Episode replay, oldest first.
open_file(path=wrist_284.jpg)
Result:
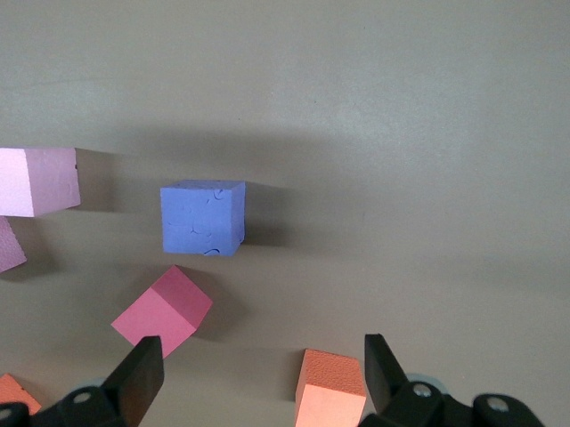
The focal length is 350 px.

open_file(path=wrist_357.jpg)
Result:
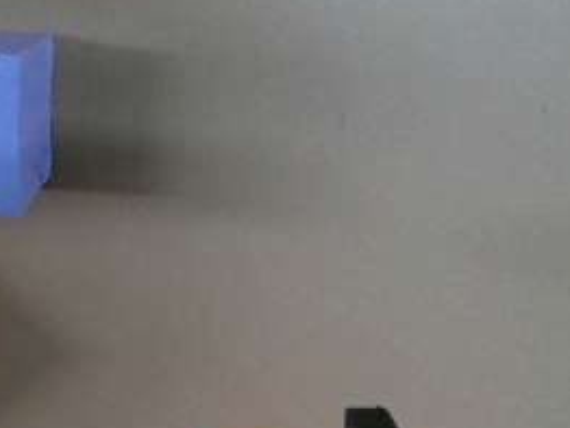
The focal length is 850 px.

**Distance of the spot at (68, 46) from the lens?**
Looking through the camera, the spot at (68, 46) is about 0.332 meters away.

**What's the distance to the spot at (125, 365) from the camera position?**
The camera sees the spot at (125, 365) at a depth of 0.381 meters.

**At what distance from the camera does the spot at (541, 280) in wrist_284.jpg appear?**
In camera coordinates, the spot at (541, 280) in wrist_284.jpg has a depth of 0.350 meters.

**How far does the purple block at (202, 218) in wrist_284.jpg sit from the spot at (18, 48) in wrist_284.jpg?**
A string stretched from the spot at (18, 48) in wrist_284.jpg to the purple block at (202, 218) in wrist_284.jpg would measure 0.251 meters.

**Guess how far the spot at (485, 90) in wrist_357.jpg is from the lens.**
The distance from the camera to the spot at (485, 90) in wrist_357.jpg is 0.354 meters.

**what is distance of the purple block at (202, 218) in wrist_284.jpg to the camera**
Along the camera's viewing axis, the purple block at (202, 218) in wrist_284.jpg is 0.297 meters out.

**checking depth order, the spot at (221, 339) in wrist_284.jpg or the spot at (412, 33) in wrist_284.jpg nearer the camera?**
Of the spot at (412, 33) in wrist_284.jpg and the spot at (221, 339) in wrist_284.jpg, the one nearer the lens is the spot at (412, 33) in wrist_284.jpg.

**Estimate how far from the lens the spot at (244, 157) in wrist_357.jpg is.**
The spot at (244, 157) in wrist_357.jpg lies at roughly 0.354 meters from the camera.

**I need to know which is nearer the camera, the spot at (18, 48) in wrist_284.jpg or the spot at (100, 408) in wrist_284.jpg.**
Weighing the spot at (18, 48) in wrist_284.jpg against the spot at (100, 408) in wrist_284.jpg for camera distance, the nearer is the spot at (100, 408) in wrist_284.jpg.

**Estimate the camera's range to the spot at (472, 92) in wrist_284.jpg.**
Relative to the camera, the spot at (472, 92) in wrist_284.jpg sits at a depth of 0.315 meters.

